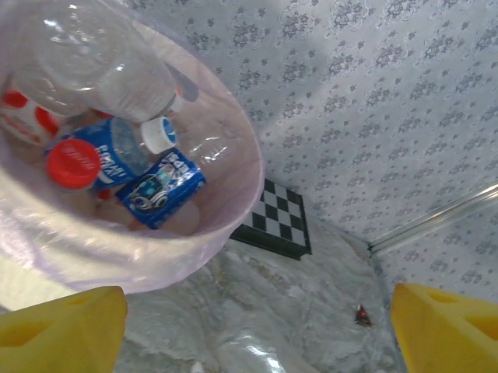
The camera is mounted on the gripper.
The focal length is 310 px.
How much farther forward along the tool axis is the red-and-white label than the fingertips, in inches? Roughly is fine. Digits only. 8
Determine whether the red-and-white label is positioned to the right of the gripper in the frame. no
Are the gripper fingertips closer than 3 inches to the bottle at [73, 161]? no
